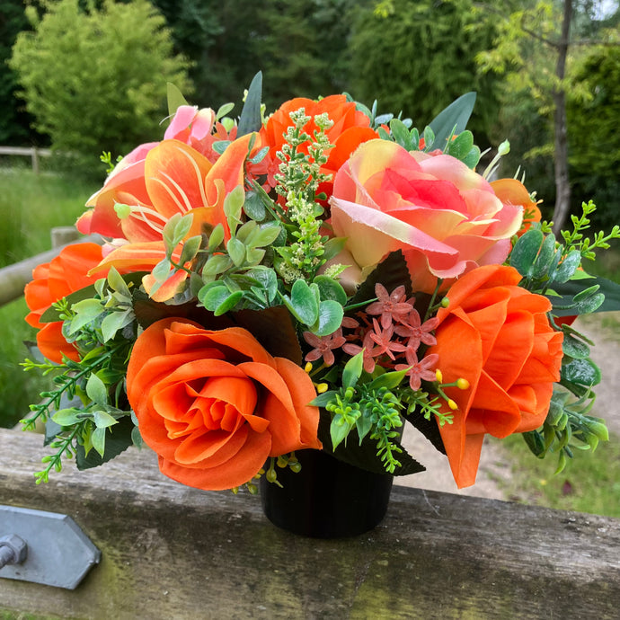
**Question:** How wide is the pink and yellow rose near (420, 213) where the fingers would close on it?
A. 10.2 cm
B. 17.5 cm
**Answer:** A. 10.2 cm

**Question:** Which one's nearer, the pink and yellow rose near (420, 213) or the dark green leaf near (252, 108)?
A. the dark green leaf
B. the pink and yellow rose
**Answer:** B. the pink and yellow rose

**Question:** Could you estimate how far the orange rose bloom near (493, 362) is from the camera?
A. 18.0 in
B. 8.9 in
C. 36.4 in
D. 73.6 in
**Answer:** A. 18.0 in

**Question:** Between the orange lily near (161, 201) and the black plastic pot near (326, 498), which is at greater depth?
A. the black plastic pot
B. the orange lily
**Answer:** A. the black plastic pot

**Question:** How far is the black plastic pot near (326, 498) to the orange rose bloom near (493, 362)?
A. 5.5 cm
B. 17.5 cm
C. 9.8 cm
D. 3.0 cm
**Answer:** B. 17.5 cm

